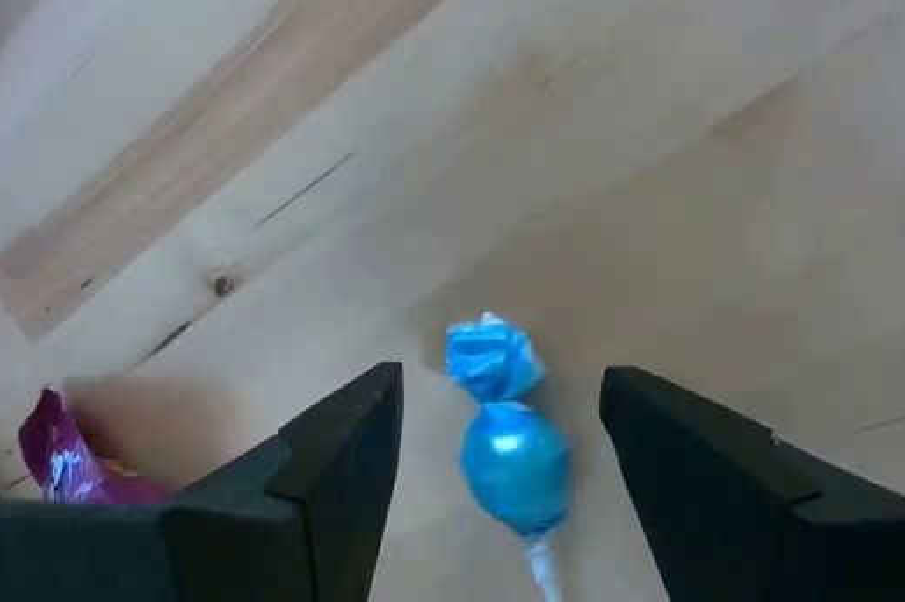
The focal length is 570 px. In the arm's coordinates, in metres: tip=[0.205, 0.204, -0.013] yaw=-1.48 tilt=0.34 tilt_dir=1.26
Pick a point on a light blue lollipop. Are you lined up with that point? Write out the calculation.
Light blue lollipop: pixel (503, 448)
Where the gripper would land: (517, 390)
Gap right in the picture: about -0.001 m
Gap up in the picture: about -0.008 m
Picture right, in the arm's axes = (cos(yaw), sin(yaw)) = (cos(-1.48), sin(-1.48)) = (0.091, -0.996)
Picture up, in the arm's axes = (-sin(yaw), cos(yaw)) = (0.996, 0.091)
Move = gap right * picture right + gap up * picture up = -0.001 * (0.091, -0.996) + (-0.008) * (0.996, 0.091) = (-0.008, 0.000) m
Target = tip + move = (0.205, 0.204) + (-0.008, 0.000) = (0.197, 0.204) m
Length of the move = sqrt((-0.008)^2 + 0.000^2) = 0.008 m
Lined up (within 0.02 m)? 0.008 < 0.02, so yes
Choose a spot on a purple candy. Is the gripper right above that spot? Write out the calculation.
Purple candy: pixel (65, 462)
Where the gripper would land: (517, 390)
Gap right in the picture: about -0.115 m
Gap up in the picture: about -0.030 m
Picture right, in the arm's axes = (cos(yaw), sin(yaw)) = (cos(-1.48), sin(-1.48)) = (0.091, -0.996)
Picture up, in the arm's axes = (-sin(yaw), cos(yaw)) = (0.996, 0.091)
Move = gap right * picture right + gap up * picture up = -0.115 * (0.091, -0.996) + (-0.030) * (0.996, 0.091) = (-0.040, 0.112) m
Target = tip + move = (0.205, 0.204) + (-0.040, 0.112) = (0.165, 0.316) m
Length of the move = sqrt((-0.040)^2 + 0.112^2) = 0.119 m
Lined up (within 0.02 m)? 0.119 >= 0.02, so no
